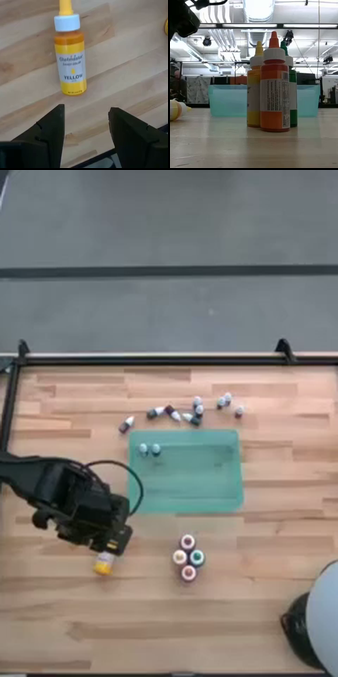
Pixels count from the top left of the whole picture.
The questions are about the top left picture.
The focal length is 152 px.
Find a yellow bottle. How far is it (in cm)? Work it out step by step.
Position in the image: (70, 66)
Endpoints: (54, 48), (84, 46)
Apparent size = sqrt((84 - 54)**2 + (48 - 46)**2) = 30 px
True size ~ 3.2 cm
Depth = focal length * true size / apparent size = 152 * 3.2 / 30 = 16.2 cm
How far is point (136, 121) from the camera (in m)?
0.078
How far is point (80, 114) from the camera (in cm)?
25.5
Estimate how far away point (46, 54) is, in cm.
19.3
